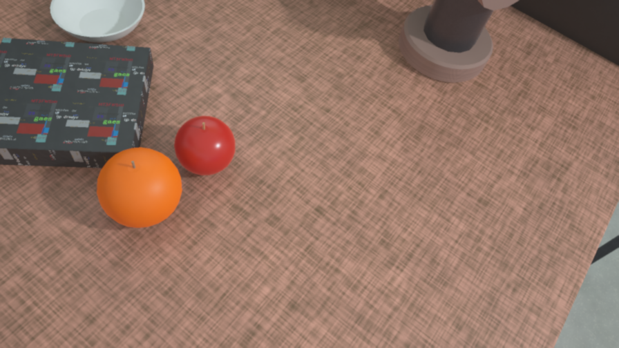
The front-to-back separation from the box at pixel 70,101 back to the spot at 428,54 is 12.7 centimetres.
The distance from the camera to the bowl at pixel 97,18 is 68.3 centimetres.
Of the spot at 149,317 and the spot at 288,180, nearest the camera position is the spot at 149,317.
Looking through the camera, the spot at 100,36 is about 62.5 centimetres away.
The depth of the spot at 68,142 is 53.5 centimetres.
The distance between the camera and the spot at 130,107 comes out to 57.1 centimetres.
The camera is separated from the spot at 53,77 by 57.9 centimetres.
